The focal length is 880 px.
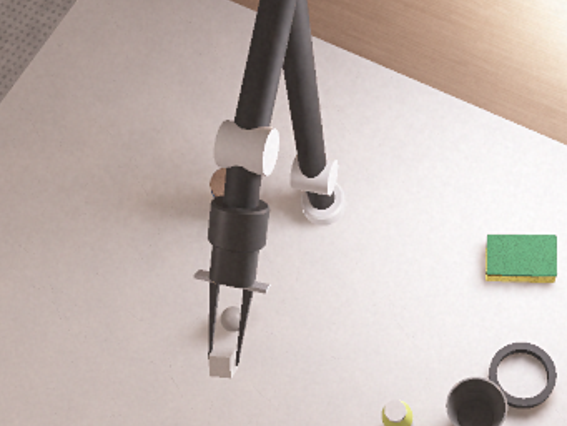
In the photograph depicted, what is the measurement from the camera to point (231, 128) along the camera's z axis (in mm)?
1058

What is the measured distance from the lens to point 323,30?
164.5cm

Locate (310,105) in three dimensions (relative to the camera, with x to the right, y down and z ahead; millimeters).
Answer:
(37, -151, 1265)

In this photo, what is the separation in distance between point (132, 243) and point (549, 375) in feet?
2.432

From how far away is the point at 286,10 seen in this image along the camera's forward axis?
1.072 meters

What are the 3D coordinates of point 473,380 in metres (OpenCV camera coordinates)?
(0.279, 0.246, 1.300)

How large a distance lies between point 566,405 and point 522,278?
206 mm

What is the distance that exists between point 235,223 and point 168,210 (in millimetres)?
551

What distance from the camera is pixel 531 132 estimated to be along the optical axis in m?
1.531

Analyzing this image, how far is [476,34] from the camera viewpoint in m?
1.377

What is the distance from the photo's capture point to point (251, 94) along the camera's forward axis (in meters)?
1.060

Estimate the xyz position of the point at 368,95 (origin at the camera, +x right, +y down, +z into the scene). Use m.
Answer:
(0.152, -0.210, 1.616)

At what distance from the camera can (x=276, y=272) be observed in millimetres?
1511

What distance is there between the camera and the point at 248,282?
1.105 metres

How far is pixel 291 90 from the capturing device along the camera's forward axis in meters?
1.244
